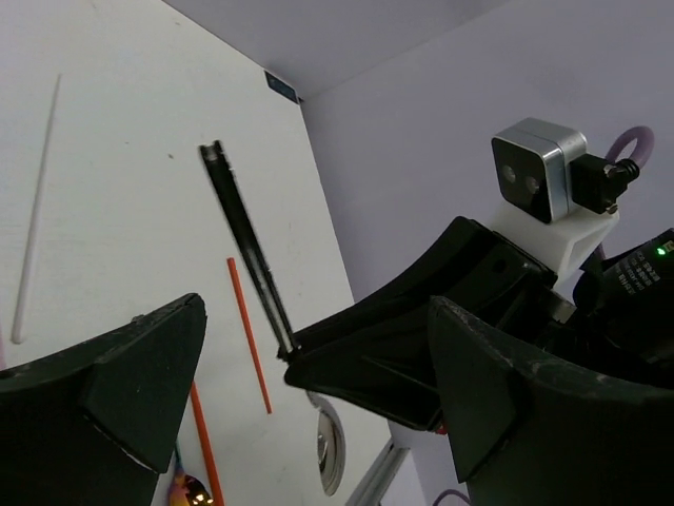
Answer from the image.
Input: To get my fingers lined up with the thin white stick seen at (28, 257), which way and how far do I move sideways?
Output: Best guess: 212 mm to the left.
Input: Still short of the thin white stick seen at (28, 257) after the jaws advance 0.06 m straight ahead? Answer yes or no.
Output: yes
